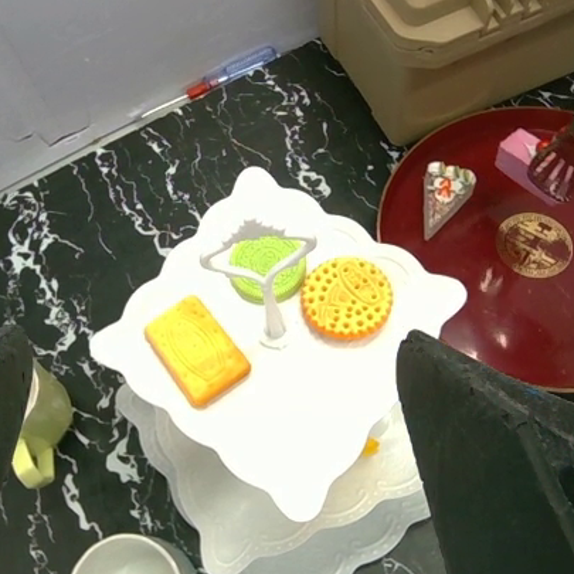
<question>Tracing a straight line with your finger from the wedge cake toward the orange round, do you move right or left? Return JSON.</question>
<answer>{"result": "left"}</answer>
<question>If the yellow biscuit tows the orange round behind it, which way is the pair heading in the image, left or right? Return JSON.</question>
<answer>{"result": "left"}</answer>
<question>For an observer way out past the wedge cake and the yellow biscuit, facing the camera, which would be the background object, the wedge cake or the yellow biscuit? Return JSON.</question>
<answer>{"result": "the yellow biscuit"}</answer>
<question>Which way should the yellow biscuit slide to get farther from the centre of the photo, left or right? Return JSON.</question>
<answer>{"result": "left"}</answer>
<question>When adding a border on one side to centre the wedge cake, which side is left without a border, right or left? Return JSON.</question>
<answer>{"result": "left"}</answer>
